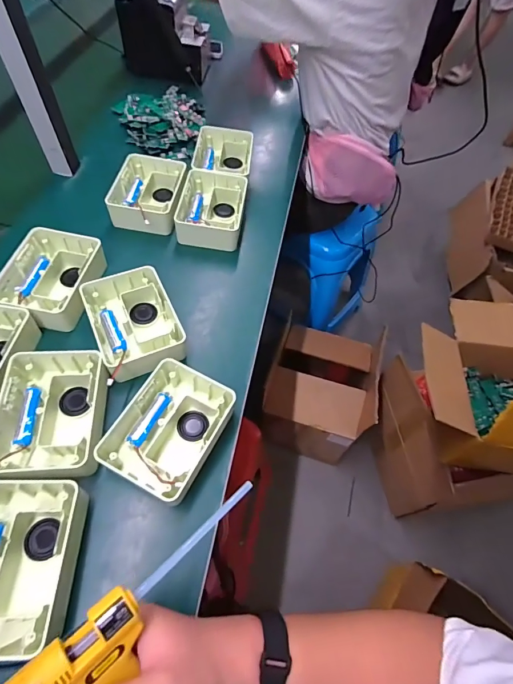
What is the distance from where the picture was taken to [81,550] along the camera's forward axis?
1.287ft

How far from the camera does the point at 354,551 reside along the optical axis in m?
1.090

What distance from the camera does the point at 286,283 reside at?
1.294 meters

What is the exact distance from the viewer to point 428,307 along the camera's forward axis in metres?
1.739

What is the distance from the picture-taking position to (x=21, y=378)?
45.3cm

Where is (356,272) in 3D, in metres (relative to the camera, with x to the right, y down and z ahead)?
(0.390, -0.271, 1.462)

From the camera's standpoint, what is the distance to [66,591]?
0.347 m

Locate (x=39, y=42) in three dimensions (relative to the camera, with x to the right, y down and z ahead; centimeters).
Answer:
(-68.7, -95.0, 118.5)

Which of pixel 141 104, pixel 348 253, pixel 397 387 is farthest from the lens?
pixel 348 253

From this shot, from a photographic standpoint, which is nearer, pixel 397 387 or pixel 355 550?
pixel 397 387

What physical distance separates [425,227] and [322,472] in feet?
5.141

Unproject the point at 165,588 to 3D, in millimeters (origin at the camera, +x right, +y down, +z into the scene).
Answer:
(-91, 246, 372)

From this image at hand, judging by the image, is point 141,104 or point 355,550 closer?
point 141,104

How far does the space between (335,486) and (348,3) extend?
1152 mm

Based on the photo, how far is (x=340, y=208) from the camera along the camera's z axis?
0.966m

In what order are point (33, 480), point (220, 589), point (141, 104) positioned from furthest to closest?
point (141, 104)
point (220, 589)
point (33, 480)

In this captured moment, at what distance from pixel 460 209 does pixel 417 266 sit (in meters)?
0.298

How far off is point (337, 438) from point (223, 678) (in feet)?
2.444

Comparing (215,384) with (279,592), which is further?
(279,592)

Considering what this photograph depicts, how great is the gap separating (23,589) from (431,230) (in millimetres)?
2265

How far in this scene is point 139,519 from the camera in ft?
1.358

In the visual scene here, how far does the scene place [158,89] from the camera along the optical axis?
887mm

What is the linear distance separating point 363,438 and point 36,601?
1010 mm
